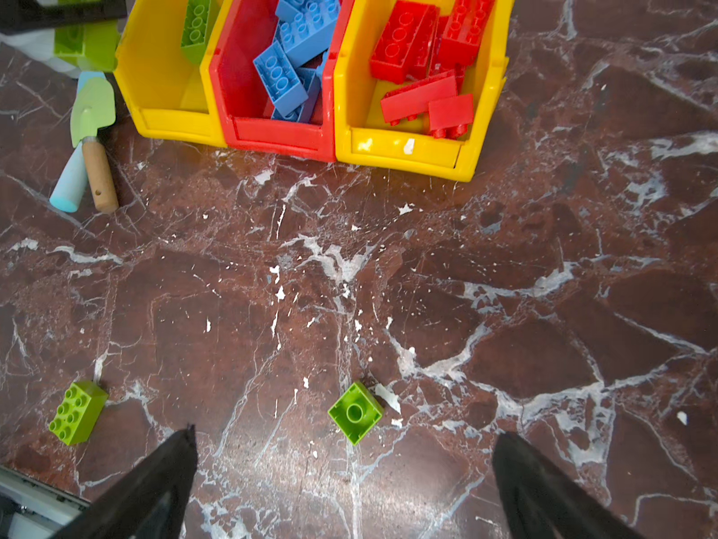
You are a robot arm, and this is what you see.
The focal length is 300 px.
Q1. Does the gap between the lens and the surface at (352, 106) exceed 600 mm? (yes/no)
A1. no

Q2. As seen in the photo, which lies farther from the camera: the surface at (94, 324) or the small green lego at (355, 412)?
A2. the surface at (94, 324)

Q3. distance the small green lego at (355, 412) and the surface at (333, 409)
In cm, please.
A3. 1.8 cm

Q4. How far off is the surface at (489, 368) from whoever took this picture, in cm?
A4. 25.0 cm

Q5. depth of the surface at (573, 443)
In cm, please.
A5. 23.1 cm

